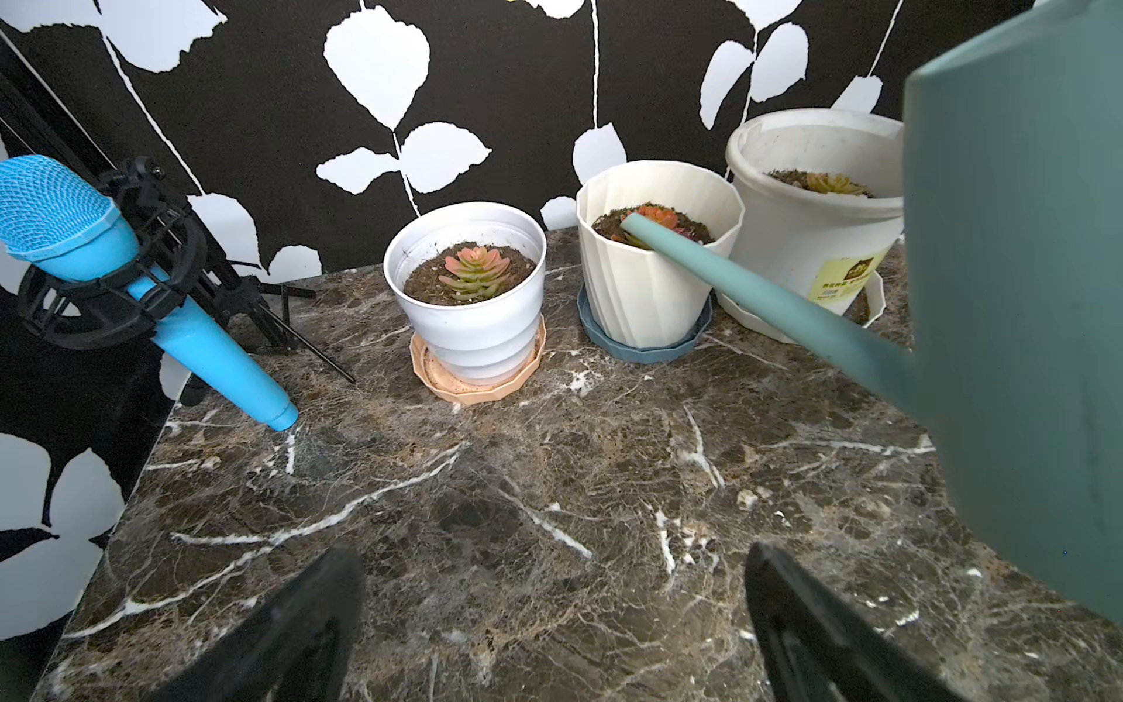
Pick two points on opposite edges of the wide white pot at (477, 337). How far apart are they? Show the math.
Actual size ≈ 14.8 cm
Edges: (456, 375), (468, 202)
Apparent size = √((468 − 456)² + (375 − 202)²) = 173 px
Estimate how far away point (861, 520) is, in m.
0.279
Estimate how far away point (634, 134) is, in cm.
51.0
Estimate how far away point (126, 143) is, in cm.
39.5
